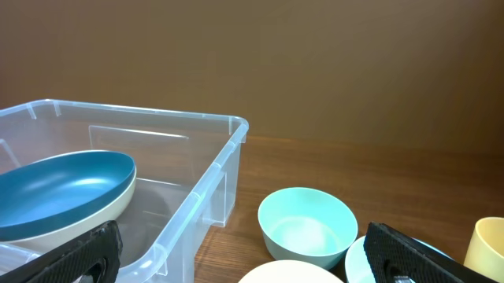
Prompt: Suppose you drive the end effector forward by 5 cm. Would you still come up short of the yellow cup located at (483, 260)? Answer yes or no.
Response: yes

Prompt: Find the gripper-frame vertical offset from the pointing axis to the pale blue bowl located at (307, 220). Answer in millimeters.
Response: The up/down move of the end effector in its own frame that lines it up with the pale blue bowl located at (307, 220) is 184 mm down.

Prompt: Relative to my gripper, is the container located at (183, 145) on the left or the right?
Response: Left, that's it.

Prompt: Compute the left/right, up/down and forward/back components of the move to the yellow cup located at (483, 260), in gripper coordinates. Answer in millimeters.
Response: Measured from the fingertips in gripper coordinates, the yellow cup located at (483, 260) lies 216 mm to the right, 127 mm down and 97 mm forward.

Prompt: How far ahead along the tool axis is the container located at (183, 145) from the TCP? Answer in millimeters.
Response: About 294 mm along the axis.

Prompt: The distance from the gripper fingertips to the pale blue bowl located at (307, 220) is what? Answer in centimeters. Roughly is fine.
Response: 29 cm, roughly.

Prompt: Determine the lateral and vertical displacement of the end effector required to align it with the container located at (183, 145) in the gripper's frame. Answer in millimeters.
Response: The in-plane displacement from the gripper axis to the container located at (183, 145) amounts to 108 mm to the left and 104 mm down.

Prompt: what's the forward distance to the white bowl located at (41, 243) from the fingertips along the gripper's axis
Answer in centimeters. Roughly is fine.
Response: The white bowl located at (41, 243) is 12 cm ahead.

